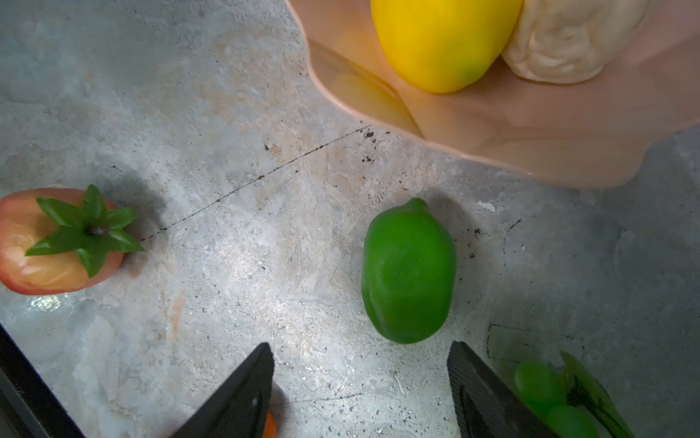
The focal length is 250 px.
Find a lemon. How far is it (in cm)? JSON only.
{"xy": [443, 40], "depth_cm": 9.7}
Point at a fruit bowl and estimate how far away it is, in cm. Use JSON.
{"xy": [574, 135], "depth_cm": 10.9}
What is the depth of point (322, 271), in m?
0.159
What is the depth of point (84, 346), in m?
0.168
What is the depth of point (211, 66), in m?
0.174
